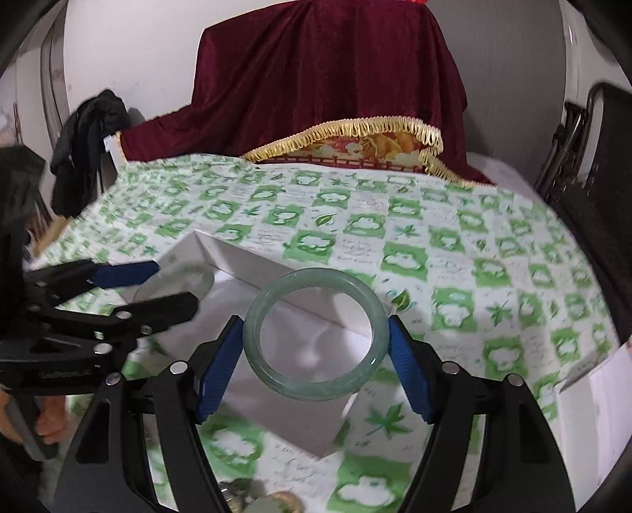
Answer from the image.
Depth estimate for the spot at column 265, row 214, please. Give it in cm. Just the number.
28.8

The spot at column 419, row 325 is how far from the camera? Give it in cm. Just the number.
16.9

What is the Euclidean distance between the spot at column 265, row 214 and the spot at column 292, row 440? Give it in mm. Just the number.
242

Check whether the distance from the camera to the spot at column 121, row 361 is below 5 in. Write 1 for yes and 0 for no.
1

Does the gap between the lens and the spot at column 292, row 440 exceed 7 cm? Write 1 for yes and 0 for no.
1

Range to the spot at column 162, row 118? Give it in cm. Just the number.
36.0

